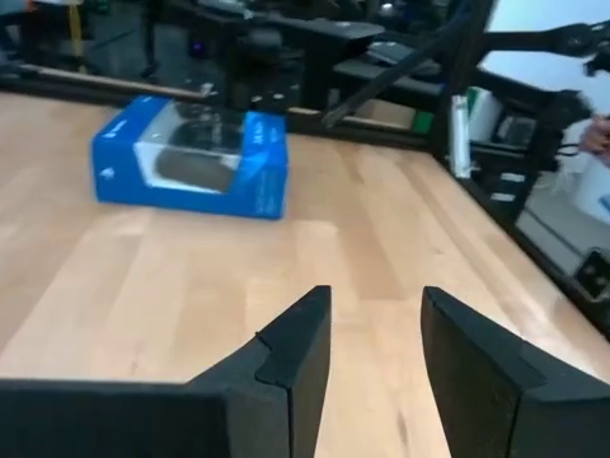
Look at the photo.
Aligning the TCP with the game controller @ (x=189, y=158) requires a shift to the left.
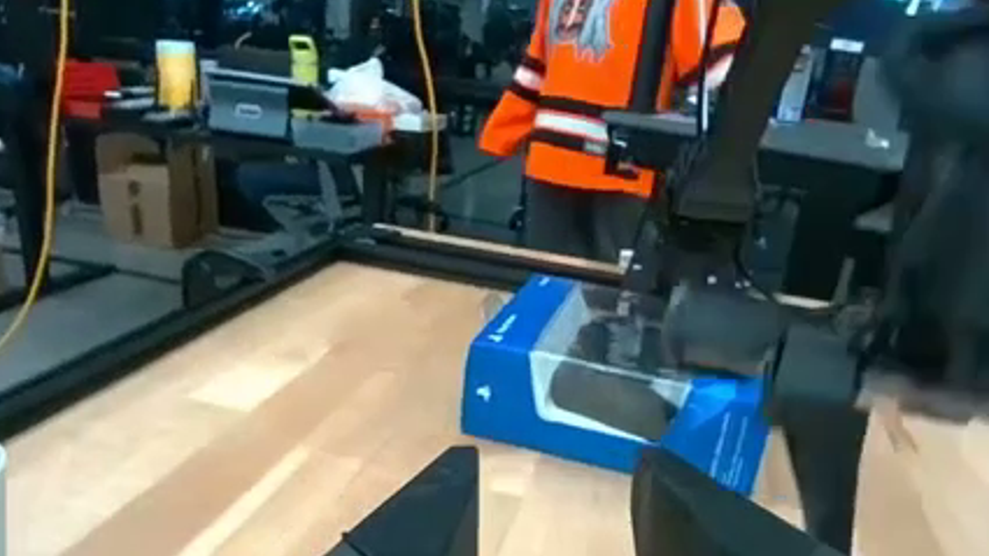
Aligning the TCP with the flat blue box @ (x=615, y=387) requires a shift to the right.
